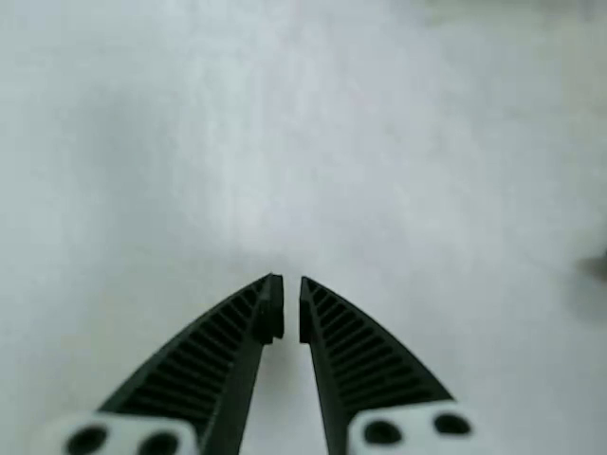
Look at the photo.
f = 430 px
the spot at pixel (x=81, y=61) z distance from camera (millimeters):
178
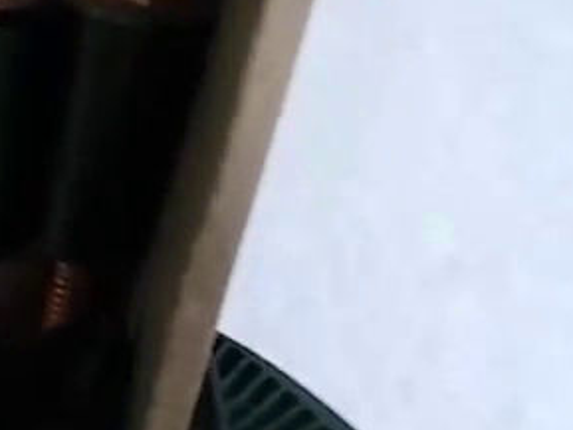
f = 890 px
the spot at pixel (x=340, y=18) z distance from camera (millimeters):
134
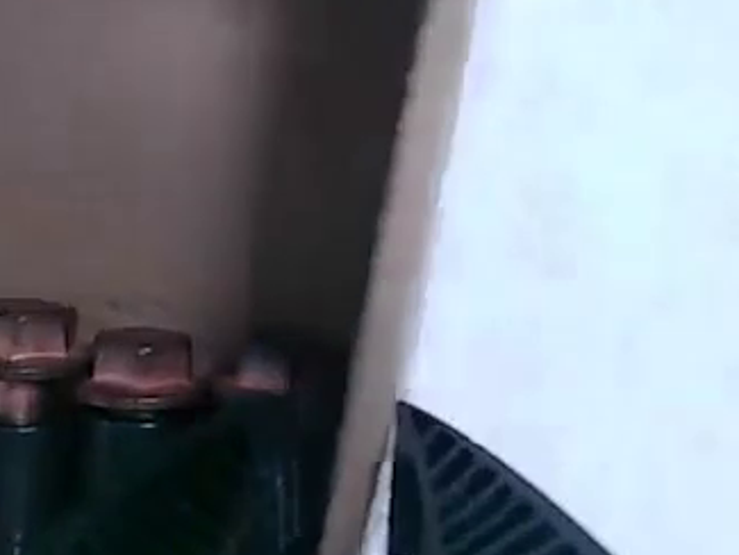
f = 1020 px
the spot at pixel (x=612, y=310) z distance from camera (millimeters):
159
